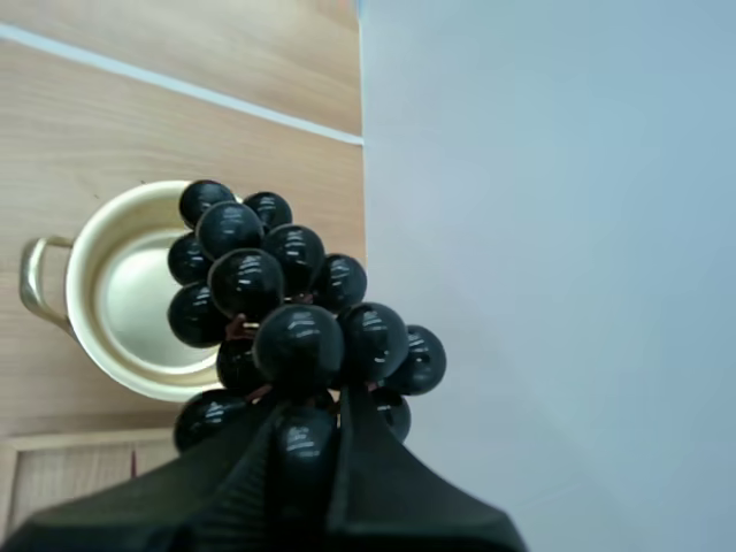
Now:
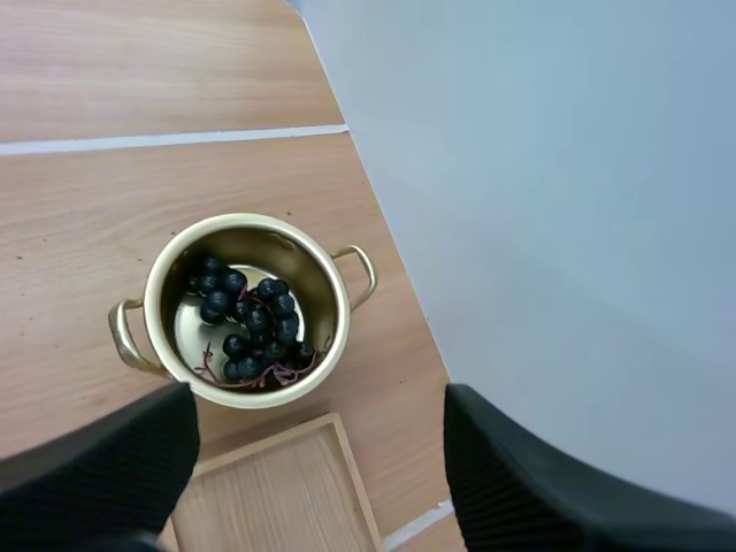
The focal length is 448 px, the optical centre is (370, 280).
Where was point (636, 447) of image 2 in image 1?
out of view
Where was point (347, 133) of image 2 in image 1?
[360, 148]
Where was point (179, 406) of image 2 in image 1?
on the gripper
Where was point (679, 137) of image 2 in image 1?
[676, 280]
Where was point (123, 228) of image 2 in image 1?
[91, 157]
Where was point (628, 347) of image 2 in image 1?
[555, 468]
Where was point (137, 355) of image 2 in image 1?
[39, 299]
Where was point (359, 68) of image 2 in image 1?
[394, 89]
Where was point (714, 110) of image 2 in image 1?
[719, 269]
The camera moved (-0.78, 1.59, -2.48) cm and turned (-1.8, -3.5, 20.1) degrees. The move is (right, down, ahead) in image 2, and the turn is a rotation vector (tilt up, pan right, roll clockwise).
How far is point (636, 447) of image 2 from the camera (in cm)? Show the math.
In image 1: out of view, so can't triangulate
Depth by eye ≈ 32.5 cm
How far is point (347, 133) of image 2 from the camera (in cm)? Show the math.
In image 1: (360, 148)
Lens distortion: small
With the camera's turn undone = (360, 148) rotated by (1.8, 3.5, -20.1) degrees = (339, 140)
Disparity in x = 339 - 347 = -8 px, too small to triangulate
Depth by eye ≈ 56.7 cm
